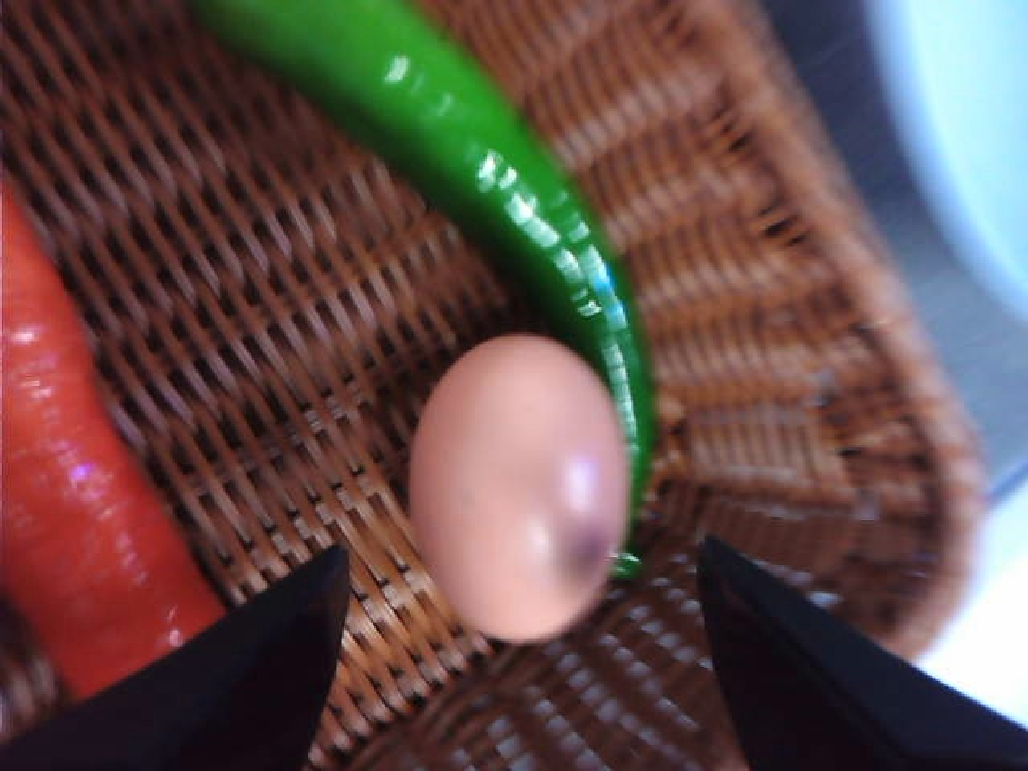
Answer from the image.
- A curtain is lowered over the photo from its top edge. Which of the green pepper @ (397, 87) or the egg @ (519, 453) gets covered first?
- the green pepper
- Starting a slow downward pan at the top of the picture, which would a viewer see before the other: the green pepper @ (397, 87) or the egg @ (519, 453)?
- the green pepper
